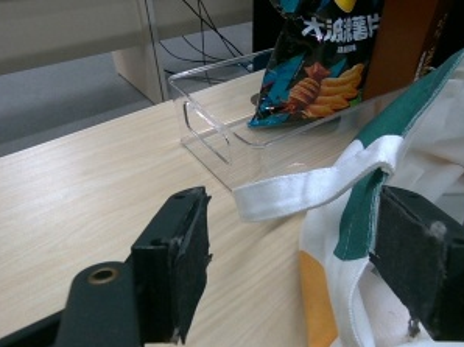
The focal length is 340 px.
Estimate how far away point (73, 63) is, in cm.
207.6
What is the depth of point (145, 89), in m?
1.760
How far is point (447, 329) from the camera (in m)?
0.074
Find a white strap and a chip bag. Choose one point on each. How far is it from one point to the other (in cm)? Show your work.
White strap: pixel (270, 198), depth: about 20.5 cm
Chip bag: pixel (315, 73), depth: about 35.6 cm
Difference in the image plane: about 13.5 cm
Depth difference = 35.6 - 20.5 = 15.1 cm
Total distance = sqrt(difference in the image plane^2 + depth difference^2) = sqrt(13.5^2 + 15.1^2) = 20.3 cm
